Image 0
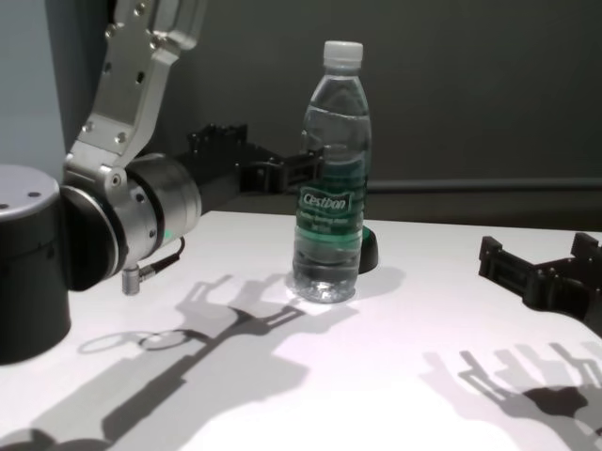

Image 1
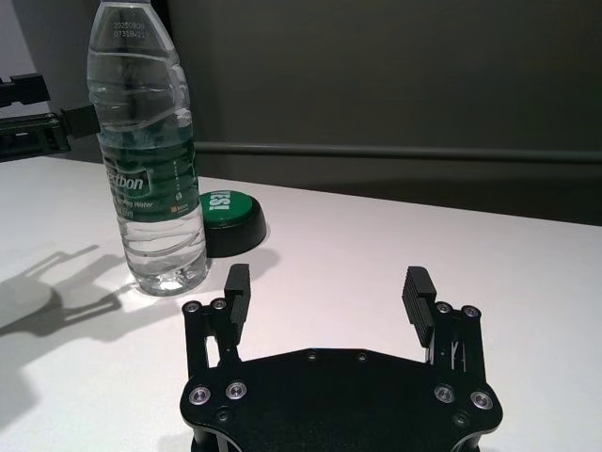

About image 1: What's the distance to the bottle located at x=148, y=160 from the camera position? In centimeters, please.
about 24.3 cm
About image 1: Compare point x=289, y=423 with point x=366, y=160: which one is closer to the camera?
point x=289, y=423
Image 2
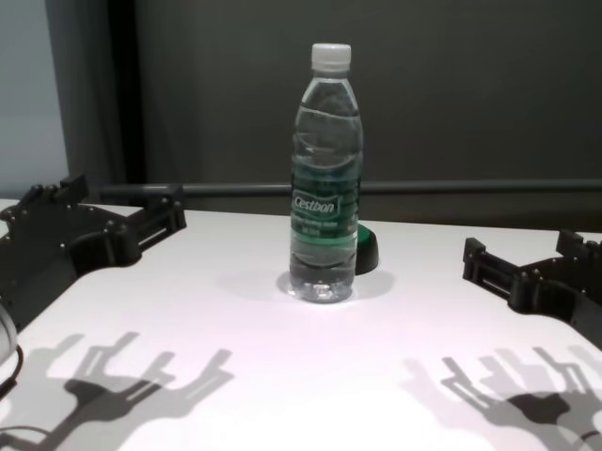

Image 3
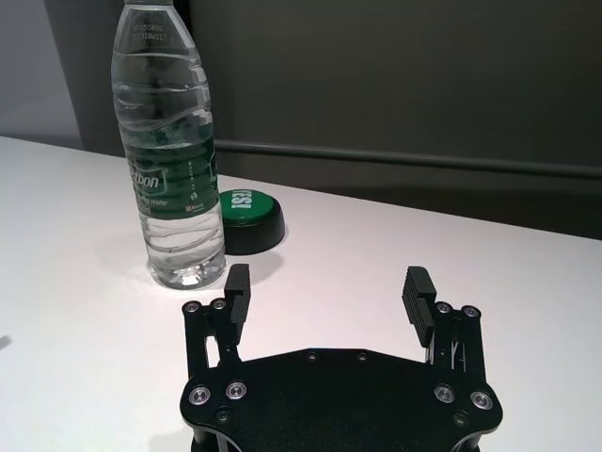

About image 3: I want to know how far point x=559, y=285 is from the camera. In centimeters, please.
about 32.5 cm
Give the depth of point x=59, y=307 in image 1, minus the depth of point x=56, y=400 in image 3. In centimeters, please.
7.2 cm
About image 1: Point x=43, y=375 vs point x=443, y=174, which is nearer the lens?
point x=43, y=375
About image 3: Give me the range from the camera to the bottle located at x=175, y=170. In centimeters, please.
about 25.1 cm
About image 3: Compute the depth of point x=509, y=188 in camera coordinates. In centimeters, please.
about 91.3 cm
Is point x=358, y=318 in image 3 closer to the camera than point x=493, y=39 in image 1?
yes
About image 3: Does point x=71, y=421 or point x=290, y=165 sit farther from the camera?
point x=290, y=165
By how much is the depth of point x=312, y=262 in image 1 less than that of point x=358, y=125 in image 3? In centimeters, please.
54.6 cm
